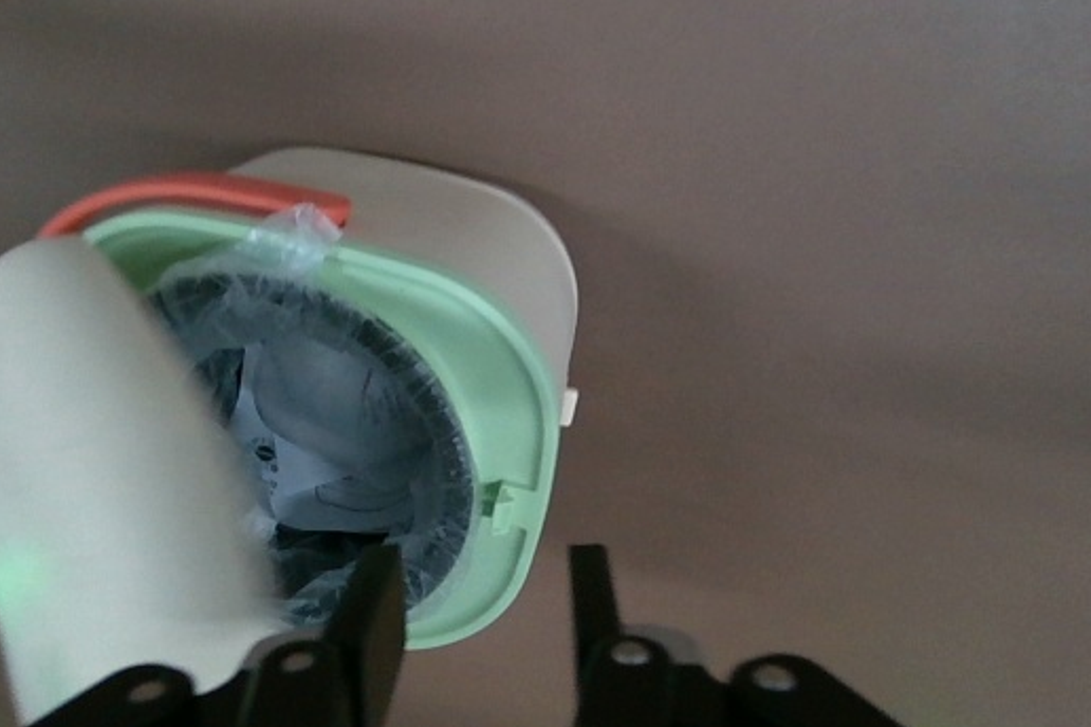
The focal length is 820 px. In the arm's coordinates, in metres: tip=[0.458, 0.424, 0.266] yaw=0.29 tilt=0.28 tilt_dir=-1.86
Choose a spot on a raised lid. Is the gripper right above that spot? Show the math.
Raised lid: at (100, 478)
Going straight down, the gripper lands at: (607, 202)
Offset right in the image ≈ -0.113 m
Offset up in the image ≈ -0.014 m
Image right, in the arm's axes = (cos(yaw), sin(yaw)) = (cos(0.29), sin(0.29)) = (0.958, 0.286)
Image up, in the arm's axes = (-sin(yaw), cos(yaw)) = (-0.286, 0.958)
Move = offset right · image right + offset up · image up = -0.113 · (0.958, 0.286) + (-0.014) · (-0.286, 0.958) = (-0.104, -0.046) m
Goal = tip + move = (0.458, 0.424) + (-0.104, -0.046) = (0.354, 0.378) m
Distance to move = √((-0.104)² + (-0.046)²) = 0.114 m
Lined up (within 0.02 m)? 0.114 ≥ 0.02, so no
